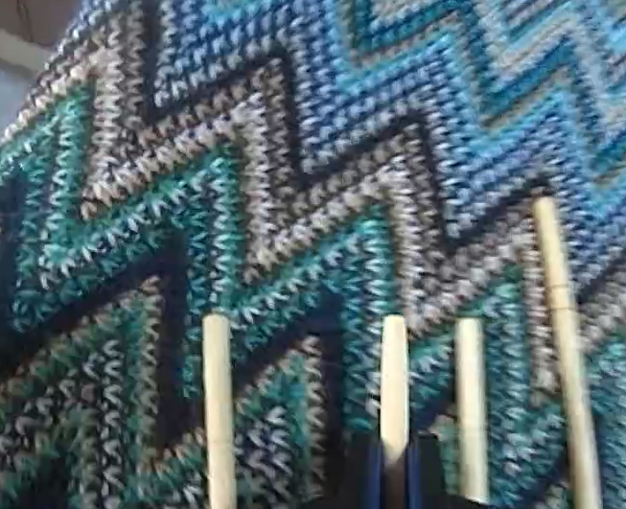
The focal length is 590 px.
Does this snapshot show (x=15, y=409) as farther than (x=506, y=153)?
No

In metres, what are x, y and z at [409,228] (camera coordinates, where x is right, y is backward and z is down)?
(0.025, -0.151, -0.007)

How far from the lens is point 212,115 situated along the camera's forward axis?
0.14 metres

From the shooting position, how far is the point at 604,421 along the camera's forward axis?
0.15m

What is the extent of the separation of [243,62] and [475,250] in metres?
0.08

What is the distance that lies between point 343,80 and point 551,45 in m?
0.08

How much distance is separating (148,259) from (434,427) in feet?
0.26

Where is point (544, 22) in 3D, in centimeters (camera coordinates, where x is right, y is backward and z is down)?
(8.1, -19.0, -8.6)

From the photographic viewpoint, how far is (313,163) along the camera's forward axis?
149 mm

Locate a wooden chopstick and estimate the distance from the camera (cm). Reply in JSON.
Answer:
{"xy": [395, 381], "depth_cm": 12.5}

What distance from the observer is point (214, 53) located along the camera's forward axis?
147 mm

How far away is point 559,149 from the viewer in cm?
17.2

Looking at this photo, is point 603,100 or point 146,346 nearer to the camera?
point 146,346

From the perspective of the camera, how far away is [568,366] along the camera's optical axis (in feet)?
0.49

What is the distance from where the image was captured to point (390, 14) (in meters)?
0.17

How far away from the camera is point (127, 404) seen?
4.85 inches

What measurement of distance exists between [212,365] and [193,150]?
51mm

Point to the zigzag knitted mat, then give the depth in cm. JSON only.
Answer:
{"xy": [213, 83], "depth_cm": 14.5}
